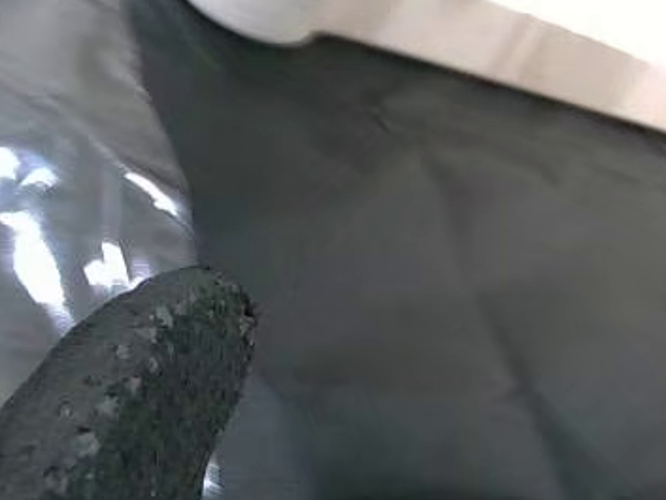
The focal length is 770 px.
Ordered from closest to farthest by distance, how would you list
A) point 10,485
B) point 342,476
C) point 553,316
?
point 10,485 → point 342,476 → point 553,316

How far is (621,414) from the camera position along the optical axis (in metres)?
0.24

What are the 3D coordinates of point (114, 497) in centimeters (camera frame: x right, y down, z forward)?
(-1.8, 2.0, 6.7)

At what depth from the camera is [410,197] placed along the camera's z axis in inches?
10.41

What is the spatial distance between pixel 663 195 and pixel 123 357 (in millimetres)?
353

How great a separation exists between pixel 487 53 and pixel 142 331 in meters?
0.29

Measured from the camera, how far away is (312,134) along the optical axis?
254 mm

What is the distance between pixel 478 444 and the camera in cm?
20.7

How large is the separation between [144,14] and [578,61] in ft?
0.72

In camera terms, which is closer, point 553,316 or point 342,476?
point 342,476

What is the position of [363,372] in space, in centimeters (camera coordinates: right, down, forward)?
(0.8, 3.2, 20.2)

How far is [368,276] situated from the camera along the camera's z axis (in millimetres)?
229

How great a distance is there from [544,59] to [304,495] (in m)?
0.25

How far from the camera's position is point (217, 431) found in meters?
0.10

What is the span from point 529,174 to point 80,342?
0.865 feet

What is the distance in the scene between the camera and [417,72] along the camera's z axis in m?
0.32

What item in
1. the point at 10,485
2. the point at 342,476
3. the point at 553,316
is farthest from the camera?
the point at 553,316

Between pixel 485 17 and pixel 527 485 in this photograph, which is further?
pixel 485 17

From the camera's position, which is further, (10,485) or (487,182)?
(487,182)

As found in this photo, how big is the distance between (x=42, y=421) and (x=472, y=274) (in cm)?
20.1

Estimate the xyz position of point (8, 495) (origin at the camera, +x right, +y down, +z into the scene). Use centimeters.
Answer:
(-2.4, 1.8, 6.0)

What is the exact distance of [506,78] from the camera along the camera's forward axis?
0.35m

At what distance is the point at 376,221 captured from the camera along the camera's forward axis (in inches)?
9.69
